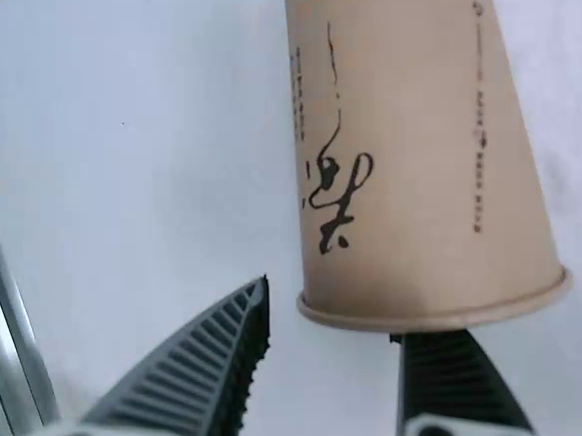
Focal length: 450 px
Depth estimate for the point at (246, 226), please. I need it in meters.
Depth: 0.192 meters.
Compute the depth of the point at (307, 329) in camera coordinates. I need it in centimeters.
19.5 centimeters from the camera.
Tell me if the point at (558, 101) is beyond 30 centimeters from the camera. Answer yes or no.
No.
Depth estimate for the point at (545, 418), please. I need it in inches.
6.1 inches from the camera.
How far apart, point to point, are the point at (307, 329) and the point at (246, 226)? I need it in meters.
About 0.051 meters apart.
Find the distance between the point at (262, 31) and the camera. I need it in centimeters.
16.3 centimeters from the camera.
